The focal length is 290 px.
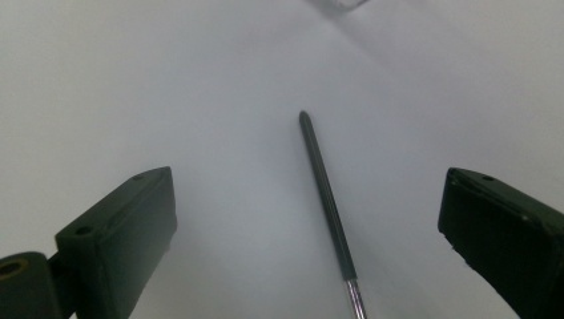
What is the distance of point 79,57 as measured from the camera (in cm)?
21.8

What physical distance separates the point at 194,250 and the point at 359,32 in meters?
0.183

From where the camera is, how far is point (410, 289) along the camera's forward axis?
0.496 feet

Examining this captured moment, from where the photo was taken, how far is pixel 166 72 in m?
0.208

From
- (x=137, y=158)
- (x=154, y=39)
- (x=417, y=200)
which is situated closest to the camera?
(x=417, y=200)

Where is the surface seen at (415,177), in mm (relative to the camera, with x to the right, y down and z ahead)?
(79, 11, 170)

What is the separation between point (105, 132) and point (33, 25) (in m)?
0.125

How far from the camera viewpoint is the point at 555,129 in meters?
0.174

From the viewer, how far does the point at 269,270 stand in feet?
0.523

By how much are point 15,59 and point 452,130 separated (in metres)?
0.319

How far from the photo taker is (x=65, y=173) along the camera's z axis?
0.614ft

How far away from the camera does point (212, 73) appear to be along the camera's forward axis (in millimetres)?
204

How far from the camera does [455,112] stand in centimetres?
18.2

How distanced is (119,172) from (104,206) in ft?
0.436

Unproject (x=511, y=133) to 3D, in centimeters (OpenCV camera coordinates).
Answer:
(14.0, -1.5, 17.5)

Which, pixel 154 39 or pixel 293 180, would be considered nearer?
pixel 293 180

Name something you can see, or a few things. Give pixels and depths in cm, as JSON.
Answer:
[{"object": "pen", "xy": [326, 196], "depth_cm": 16.5}]

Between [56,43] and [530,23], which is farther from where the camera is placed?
[56,43]
